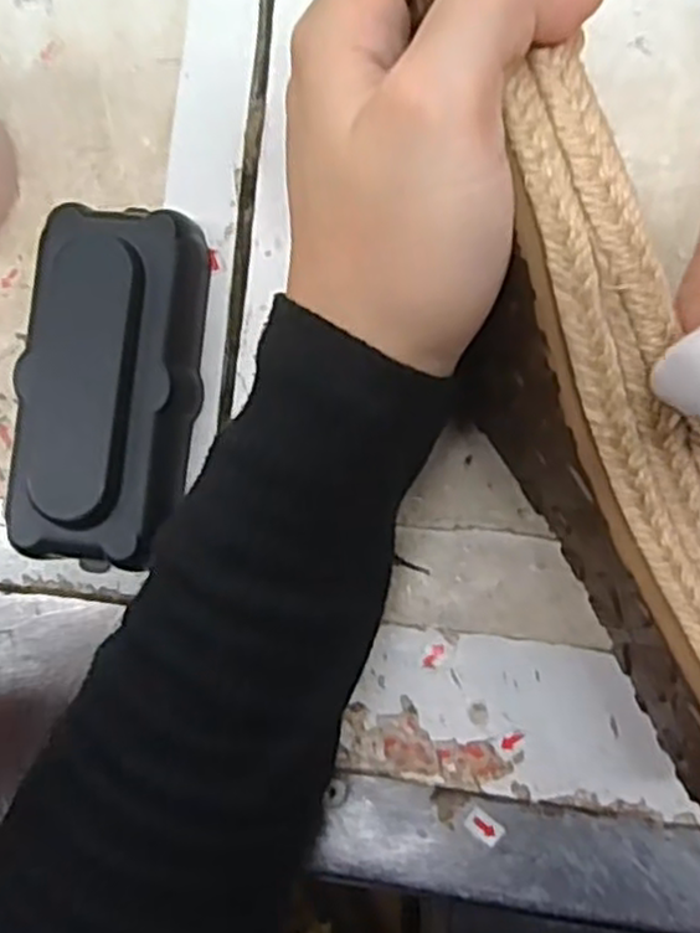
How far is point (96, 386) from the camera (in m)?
0.244
